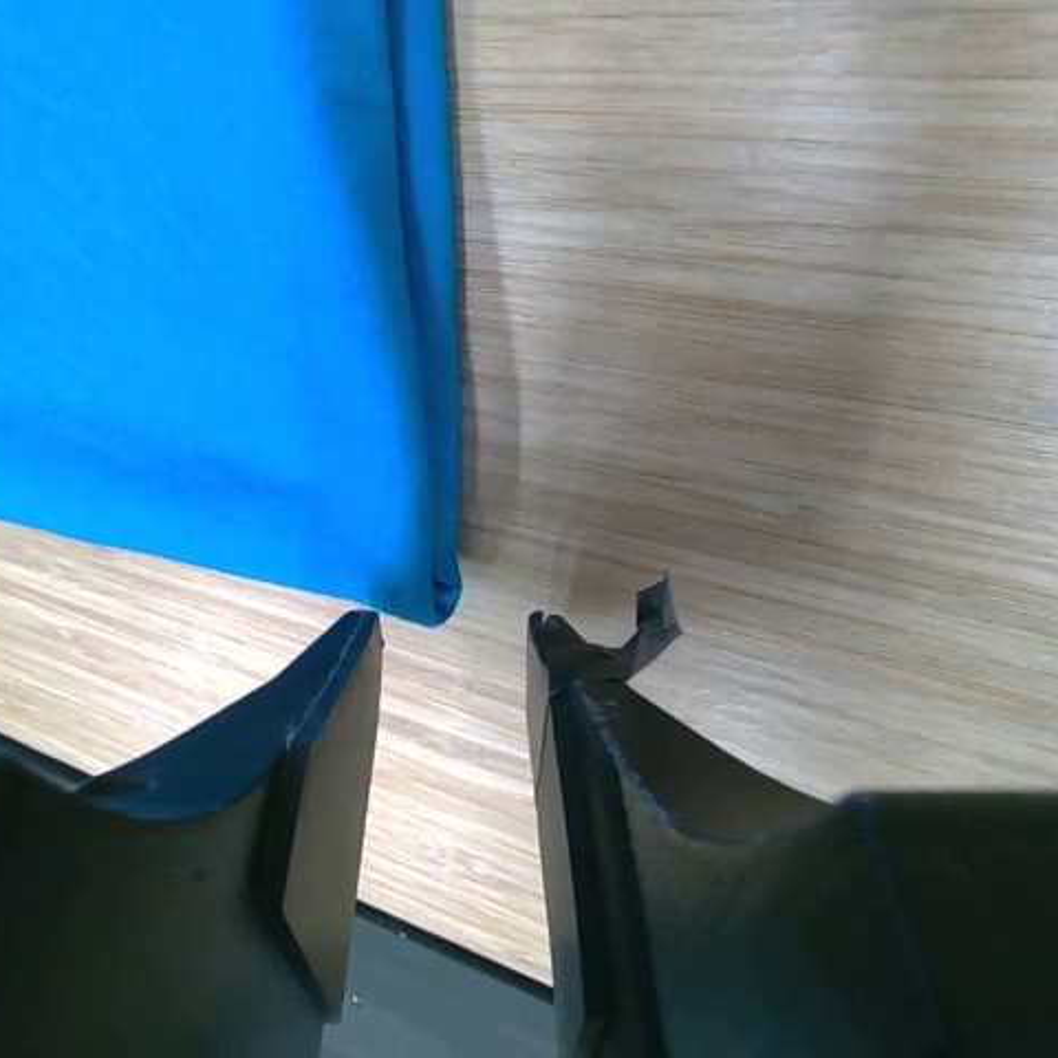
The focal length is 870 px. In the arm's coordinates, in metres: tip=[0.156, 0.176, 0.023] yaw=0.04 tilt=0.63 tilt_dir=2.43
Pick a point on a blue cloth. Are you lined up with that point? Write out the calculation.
Blue cloth: pixel (106, 281)
Spot straight below the gripper: (485, 596)
Gap right in the image ~ -0.070 m
Gap up in the image ~ 0.053 m
Image right, in the arm's axes = (cos(yaw), sin(yaw)) = (cos(0.04), sin(0.04)) = (0.999, 0.040)
Image up, in the arm's axes = (-sin(yaw), cos(yaw)) = (-0.040, 0.999)
Move = gap right * image right + gap up * image up = -0.070 * (0.999, 0.040) + 0.053 * (-0.040, 0.999) = (-0.072, 0.050) m
New position = tip + move = (0.156, 0.176) + (-0.072, 0.050) = (0.084, 0.226) m
Length of the move = sqrt((-0.072)**2 + 0.050**2) = 0.088 m
Lined up (within 0.02 m)? 0.088 >= 0.02, so no
